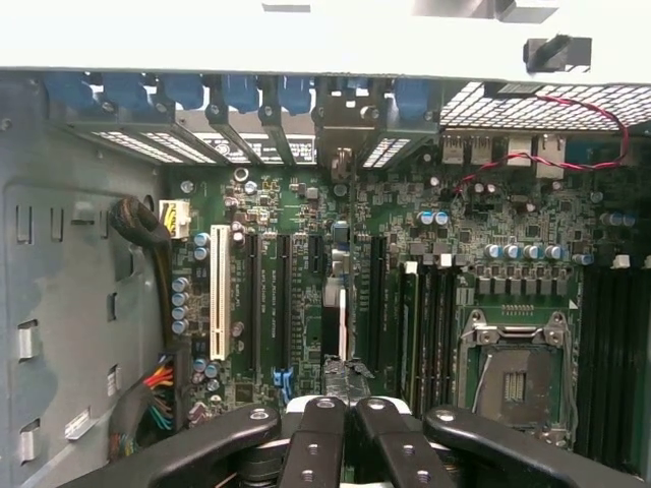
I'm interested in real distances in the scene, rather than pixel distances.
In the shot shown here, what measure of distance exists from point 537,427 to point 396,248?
0.16 meters

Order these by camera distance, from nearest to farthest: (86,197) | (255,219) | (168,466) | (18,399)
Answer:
1. (168,466)
2. (18,399)
3. (86,197)
4. (255,219)

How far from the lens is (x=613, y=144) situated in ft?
0.81

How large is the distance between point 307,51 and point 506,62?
0.184ft

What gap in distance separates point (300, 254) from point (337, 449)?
18.5 centimetres

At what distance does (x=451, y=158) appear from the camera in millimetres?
247

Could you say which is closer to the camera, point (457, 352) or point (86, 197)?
point (86, 197)

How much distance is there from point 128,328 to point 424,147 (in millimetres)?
207

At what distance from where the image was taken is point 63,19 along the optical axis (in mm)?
109

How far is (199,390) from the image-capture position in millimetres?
267

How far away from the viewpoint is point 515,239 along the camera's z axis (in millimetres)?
265

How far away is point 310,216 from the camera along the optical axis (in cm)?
26.3

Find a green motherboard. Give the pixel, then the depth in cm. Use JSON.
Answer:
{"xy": [406, 244], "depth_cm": 26.5}

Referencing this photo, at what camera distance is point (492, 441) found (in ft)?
0.30

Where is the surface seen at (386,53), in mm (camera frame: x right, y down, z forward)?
(17, -54, 111)

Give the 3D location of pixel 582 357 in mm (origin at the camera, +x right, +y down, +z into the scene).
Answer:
(175, 74, 270)

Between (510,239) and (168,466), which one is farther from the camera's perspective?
(510,239)

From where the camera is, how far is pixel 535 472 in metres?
0.08
